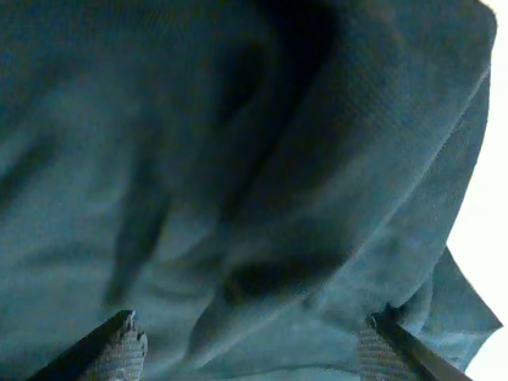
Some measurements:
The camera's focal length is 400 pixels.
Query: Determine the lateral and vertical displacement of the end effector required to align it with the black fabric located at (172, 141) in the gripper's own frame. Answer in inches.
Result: It's 1.1 in left and 1.1 in up in the gripper's frame.
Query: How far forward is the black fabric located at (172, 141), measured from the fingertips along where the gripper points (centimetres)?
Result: 6.2 cm or so.
